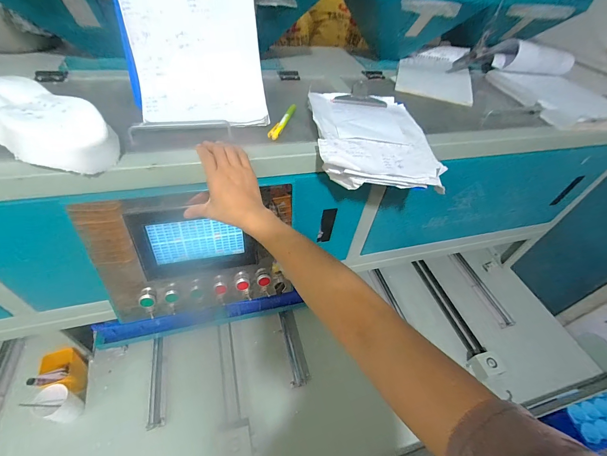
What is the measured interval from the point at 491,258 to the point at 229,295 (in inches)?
38.78

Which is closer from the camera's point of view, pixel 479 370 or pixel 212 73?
pixel 212 73

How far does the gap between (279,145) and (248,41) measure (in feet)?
0.617

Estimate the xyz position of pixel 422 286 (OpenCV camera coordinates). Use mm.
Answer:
(415, 205, 1011)

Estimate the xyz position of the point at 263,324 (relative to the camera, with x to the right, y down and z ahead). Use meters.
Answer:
(-0.122, 0.292, 0.874)

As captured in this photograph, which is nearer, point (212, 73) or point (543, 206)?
point (212, 73)

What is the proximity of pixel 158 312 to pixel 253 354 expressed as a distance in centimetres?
33.8

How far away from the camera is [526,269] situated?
1.303 metres

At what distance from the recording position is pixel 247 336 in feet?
2.742

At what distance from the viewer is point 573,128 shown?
0.612m

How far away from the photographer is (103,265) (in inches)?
19.30

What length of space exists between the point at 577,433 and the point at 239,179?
1.382 m

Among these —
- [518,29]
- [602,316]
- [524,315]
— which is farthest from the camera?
[602,316]

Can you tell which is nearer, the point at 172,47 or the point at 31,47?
the point at 172,47

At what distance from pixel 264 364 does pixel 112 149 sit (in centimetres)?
65.7

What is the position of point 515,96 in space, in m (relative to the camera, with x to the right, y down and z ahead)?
(0.531, -0.329, 0.724)

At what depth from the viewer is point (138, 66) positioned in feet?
1.570

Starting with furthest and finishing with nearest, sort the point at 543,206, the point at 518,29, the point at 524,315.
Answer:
1. the point at 524,315
2. the point at 543,206
3. the point at 518,29

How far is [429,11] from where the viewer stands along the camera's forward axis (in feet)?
2.135

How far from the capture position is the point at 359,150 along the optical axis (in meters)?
0.476

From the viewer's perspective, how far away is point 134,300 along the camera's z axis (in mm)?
550

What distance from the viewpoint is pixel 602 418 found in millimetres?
1027

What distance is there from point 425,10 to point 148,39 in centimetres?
58.5
